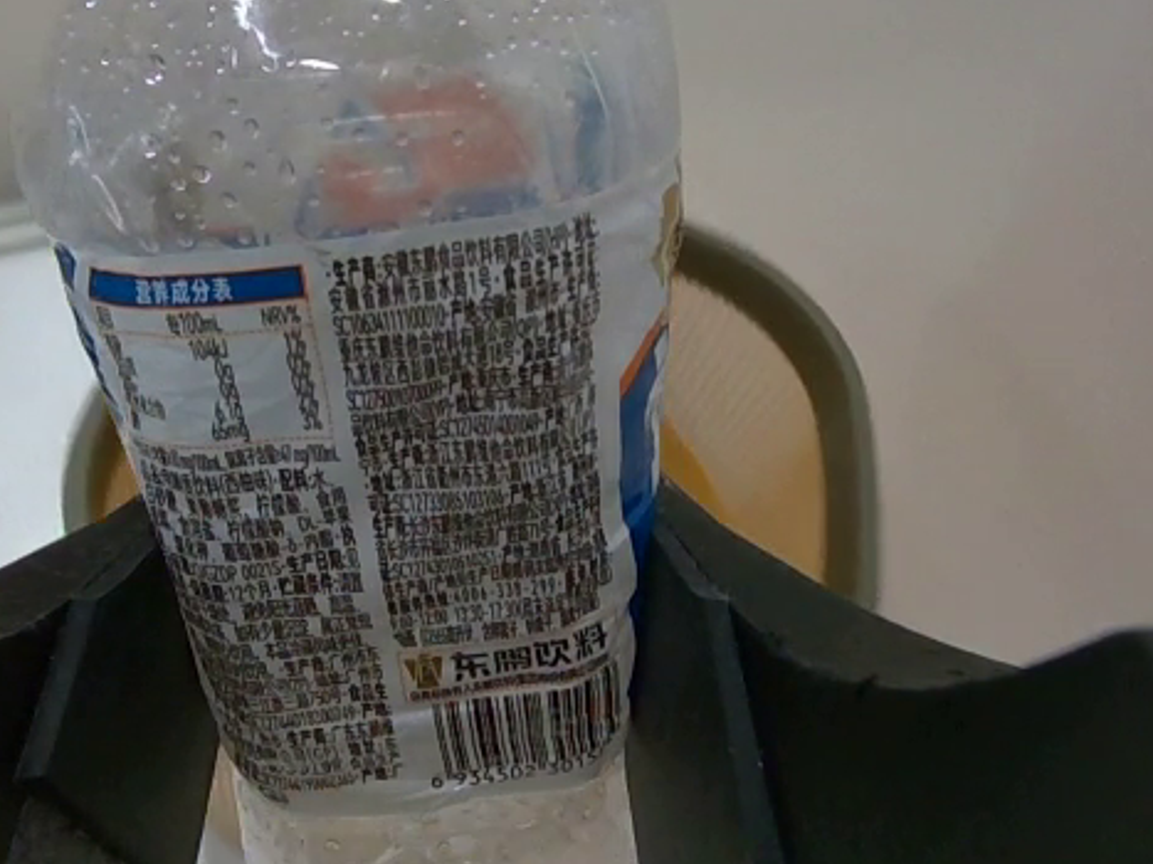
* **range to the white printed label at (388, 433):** 8.6 centimetres
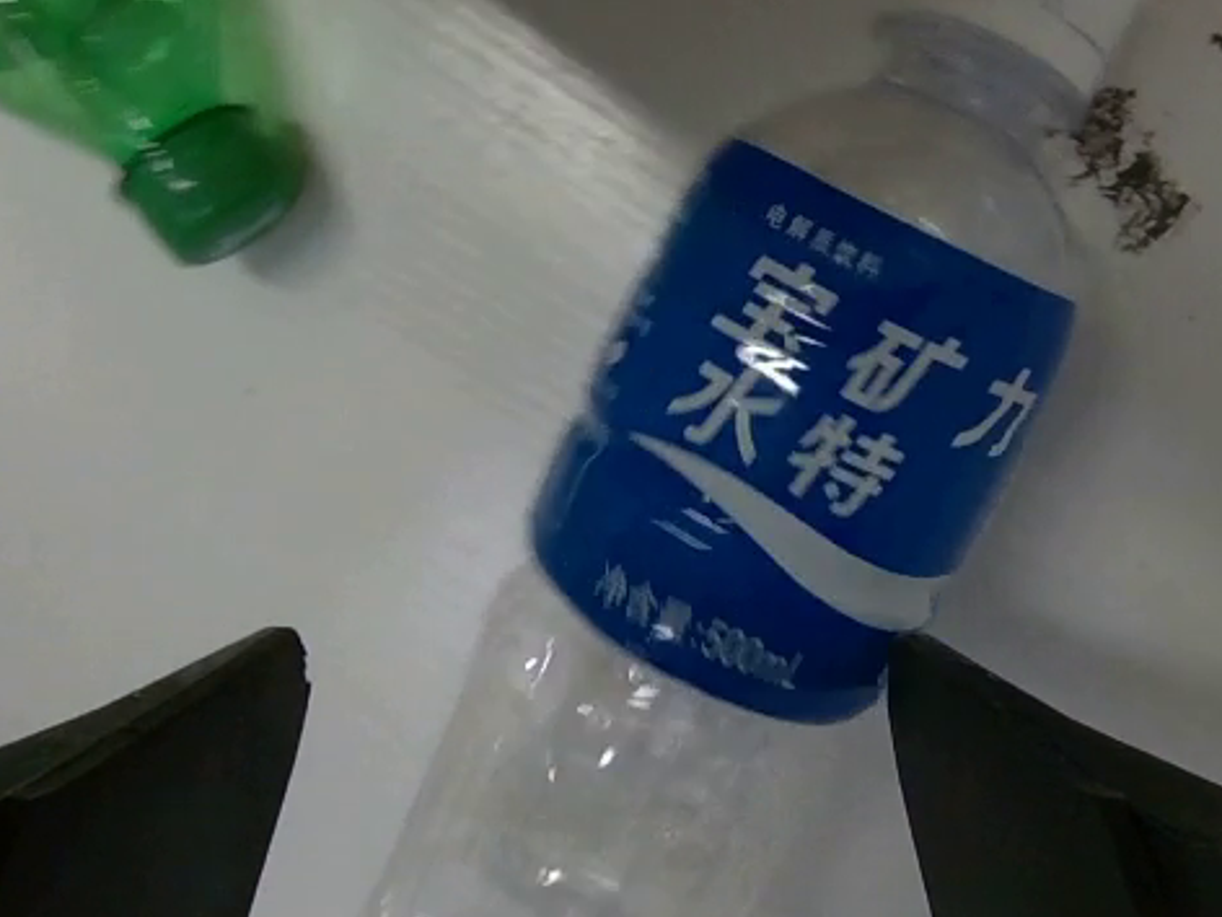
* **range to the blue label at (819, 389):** 13.3 centimetres
